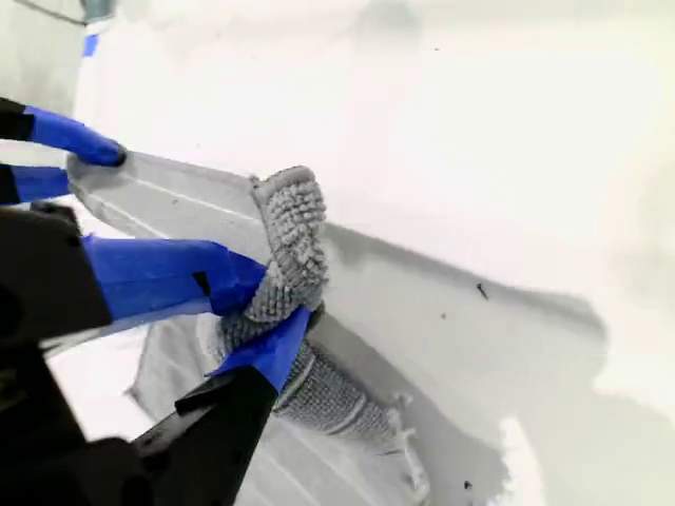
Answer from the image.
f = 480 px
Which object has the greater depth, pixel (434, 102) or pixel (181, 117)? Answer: pixel (181, 117)
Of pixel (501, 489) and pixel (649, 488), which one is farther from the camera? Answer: pixel (501, 489)
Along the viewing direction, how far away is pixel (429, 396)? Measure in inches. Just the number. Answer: 9
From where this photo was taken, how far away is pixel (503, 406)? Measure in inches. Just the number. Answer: 8
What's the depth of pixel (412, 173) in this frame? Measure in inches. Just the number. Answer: 8
